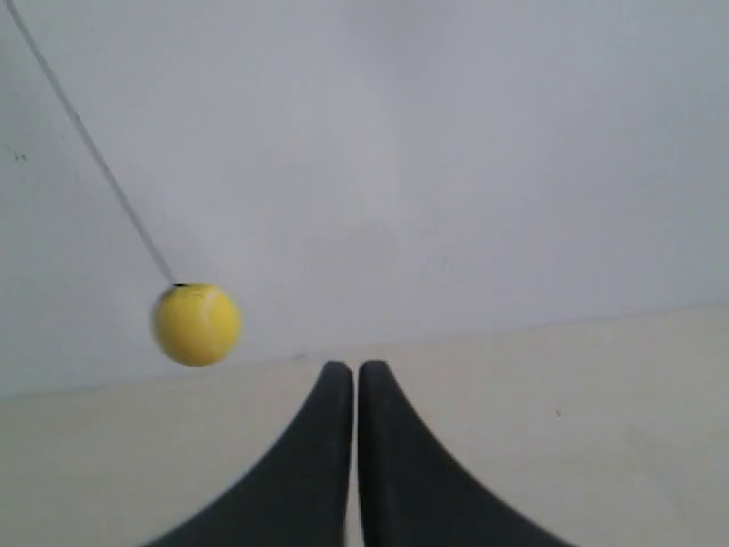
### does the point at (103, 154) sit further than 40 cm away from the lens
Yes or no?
yes

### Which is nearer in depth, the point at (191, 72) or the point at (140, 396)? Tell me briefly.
the point at (191, 72)

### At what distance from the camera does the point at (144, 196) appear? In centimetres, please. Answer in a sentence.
It's about 67.1 cm away.

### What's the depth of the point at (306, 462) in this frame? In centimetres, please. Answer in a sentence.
The camera is 7.8 cm from the point at (306, 462).

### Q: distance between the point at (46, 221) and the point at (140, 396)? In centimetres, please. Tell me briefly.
Around 25.5 cm, point to point.

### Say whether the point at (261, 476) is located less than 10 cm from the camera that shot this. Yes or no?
yes

